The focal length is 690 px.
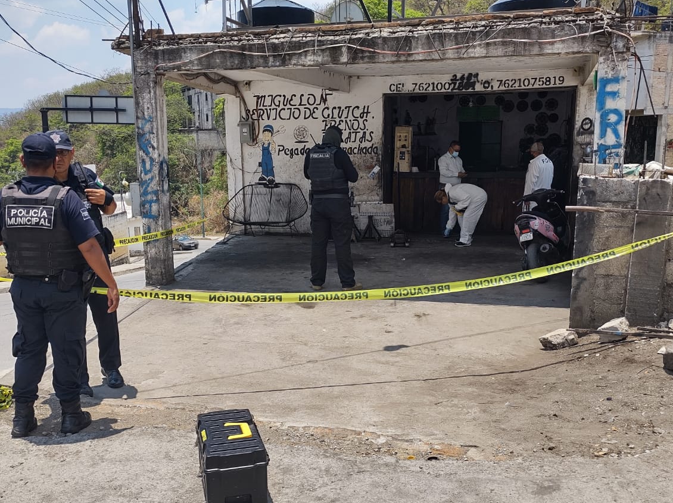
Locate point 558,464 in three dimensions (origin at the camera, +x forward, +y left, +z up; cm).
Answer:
(374, -121, -116)

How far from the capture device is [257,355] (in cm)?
605

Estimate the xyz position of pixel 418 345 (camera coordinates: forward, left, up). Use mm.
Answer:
(6343, -759, -870)

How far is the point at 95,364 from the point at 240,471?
10.0ft

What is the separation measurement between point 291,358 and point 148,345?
1427 mm

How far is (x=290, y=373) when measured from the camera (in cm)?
558

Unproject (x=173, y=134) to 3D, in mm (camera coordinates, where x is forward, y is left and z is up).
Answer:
(32034, 7582, 5414)

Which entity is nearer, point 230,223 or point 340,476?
point 340,476

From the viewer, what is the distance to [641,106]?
1448 centimetres

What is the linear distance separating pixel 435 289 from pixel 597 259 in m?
1.32

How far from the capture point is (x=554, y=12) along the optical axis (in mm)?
7506

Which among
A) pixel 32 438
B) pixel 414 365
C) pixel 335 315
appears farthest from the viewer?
pixel 335 315

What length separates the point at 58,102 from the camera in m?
54.3

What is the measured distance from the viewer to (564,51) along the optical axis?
24.8ft

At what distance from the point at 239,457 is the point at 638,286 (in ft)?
13.0

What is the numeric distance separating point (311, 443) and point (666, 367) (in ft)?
8.84

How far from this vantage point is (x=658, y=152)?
14636mm

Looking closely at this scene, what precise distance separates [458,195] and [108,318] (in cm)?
766

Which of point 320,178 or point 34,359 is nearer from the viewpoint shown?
point 34,359

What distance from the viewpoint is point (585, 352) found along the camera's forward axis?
5.67m

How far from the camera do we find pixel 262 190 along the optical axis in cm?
1331

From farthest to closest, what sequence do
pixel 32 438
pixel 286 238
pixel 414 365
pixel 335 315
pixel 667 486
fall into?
pixel 286 238 → pixel 335 315 → pixel 414 365 → pixel 32 438 → pixel 667 486

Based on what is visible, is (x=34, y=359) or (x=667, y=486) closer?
(x=667, y=486)
